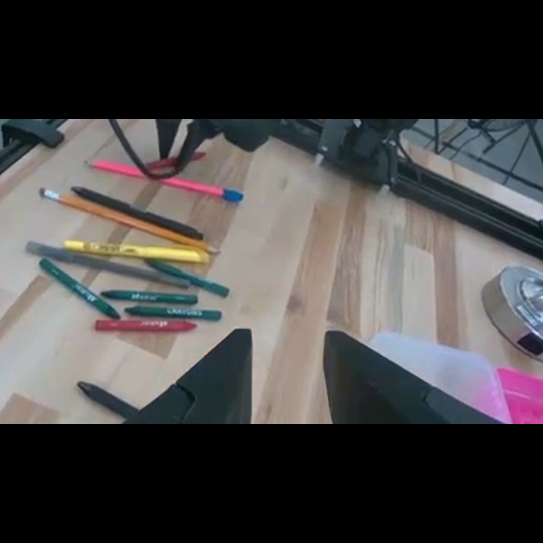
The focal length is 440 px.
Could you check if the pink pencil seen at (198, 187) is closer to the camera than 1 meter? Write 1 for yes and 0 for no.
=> 1
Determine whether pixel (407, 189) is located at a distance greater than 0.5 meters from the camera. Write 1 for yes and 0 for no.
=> 1
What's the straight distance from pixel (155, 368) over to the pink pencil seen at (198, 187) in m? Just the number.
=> 0.238
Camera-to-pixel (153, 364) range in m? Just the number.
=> 0.363
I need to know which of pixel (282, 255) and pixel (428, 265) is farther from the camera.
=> pixel (428, 265)
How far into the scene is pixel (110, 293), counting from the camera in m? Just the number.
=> 0.386
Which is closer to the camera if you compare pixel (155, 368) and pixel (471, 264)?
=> pixel (155, 368)
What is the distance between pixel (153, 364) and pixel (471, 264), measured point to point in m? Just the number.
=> 0.465
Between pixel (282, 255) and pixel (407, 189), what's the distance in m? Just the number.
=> 0.274
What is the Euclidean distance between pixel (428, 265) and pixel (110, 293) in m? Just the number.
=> 0.401
